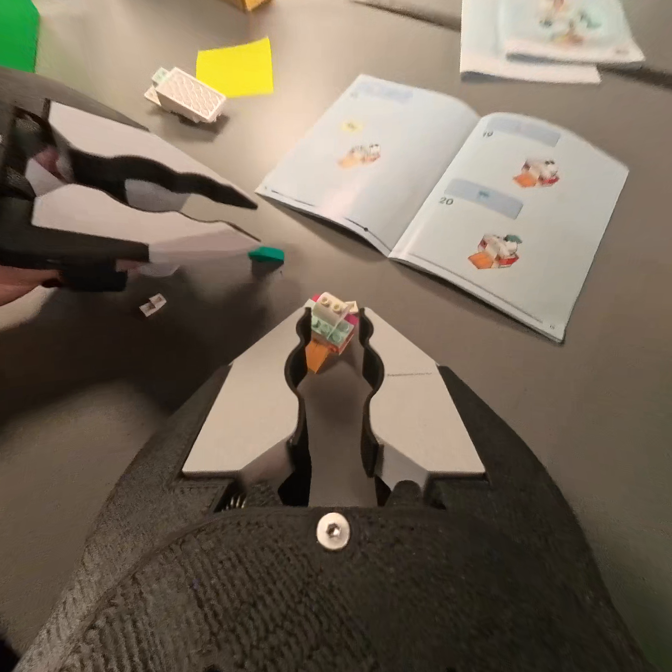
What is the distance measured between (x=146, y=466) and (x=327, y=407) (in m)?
0.12

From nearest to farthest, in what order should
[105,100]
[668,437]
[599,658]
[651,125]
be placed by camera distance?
[599,658] → [668,437] → [651,125] → [105,100]

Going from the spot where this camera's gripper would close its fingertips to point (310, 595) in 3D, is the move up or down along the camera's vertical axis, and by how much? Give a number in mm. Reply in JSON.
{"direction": "down", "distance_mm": 53}

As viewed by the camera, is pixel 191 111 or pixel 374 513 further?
pixel 191 111

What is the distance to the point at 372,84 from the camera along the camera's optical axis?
0.884 feet

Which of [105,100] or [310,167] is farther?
[105,100]

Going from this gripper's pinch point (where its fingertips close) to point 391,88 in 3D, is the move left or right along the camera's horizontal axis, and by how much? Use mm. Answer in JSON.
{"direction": "right", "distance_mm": 52}

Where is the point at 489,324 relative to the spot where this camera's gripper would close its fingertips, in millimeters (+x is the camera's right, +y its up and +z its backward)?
(102, -6, -34)

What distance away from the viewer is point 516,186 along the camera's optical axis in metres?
0.21

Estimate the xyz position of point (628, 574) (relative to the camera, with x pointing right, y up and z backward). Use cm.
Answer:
(14.6, -11.9, -14.1)

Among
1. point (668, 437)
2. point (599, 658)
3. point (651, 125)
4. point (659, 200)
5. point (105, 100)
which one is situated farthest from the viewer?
point (105, 100)

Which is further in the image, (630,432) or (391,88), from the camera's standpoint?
(391,88)

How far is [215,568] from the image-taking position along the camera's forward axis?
46mm

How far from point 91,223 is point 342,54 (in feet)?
1.02

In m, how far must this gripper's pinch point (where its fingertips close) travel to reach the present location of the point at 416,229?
0.11

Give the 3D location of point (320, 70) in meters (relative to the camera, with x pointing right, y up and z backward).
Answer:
(-0.016, 0.267, -0.283)

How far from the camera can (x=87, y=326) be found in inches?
7.76

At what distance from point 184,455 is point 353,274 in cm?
16.3

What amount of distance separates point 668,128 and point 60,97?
1.423 feet

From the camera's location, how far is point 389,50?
11.41 inches

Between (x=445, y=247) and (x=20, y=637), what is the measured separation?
322 millimetres

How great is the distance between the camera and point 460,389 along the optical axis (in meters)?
0.09

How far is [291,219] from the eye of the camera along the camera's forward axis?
0.729ft

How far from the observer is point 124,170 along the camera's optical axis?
0.496ft

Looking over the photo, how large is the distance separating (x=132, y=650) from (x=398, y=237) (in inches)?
8.75

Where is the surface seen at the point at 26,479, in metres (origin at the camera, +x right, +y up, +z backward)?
(-0.182, -0.084, -0.165)

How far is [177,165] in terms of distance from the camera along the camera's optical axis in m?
0.16
